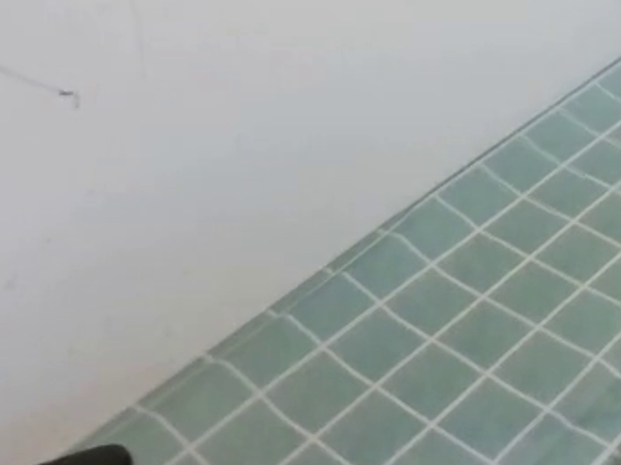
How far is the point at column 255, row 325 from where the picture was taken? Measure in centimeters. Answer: 58.6 centimeters
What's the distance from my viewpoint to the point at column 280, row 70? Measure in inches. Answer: 20.2 inches
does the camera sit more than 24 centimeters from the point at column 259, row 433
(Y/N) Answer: Y
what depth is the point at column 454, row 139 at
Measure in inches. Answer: 25.8 inches
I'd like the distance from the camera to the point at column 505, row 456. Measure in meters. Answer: 0.517 meters
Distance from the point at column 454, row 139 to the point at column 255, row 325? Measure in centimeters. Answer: 17.3 centimeters
